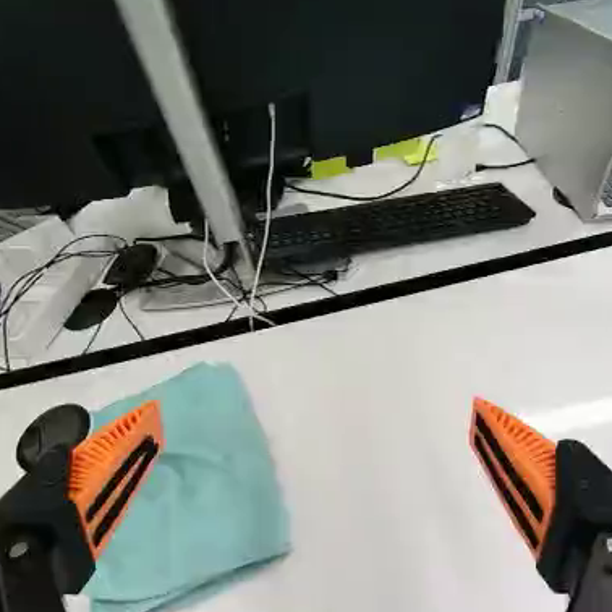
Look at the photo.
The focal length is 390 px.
To reach the green towel at pixel (208,520) from the image centre, should the gripper move towards or away from the image's left edge?
towards

Suppose two grippers wait at opposite side edges of the image. Which one, right or left, has the longer reach to the green towel at pixel (208,520)?
right

